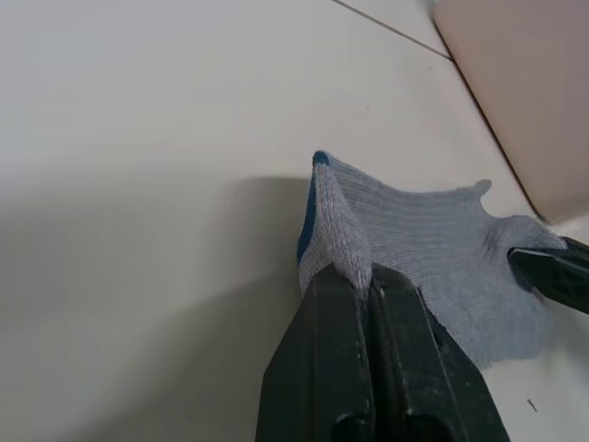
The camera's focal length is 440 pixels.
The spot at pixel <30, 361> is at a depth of 7.8 centimetres.
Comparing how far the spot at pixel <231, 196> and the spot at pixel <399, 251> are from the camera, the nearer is the spot at pixel <231, 196>.
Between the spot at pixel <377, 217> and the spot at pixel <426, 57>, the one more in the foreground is the spot at pixel <377, 217>.
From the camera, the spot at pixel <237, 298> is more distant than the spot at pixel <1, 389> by 3.6 centimetres.
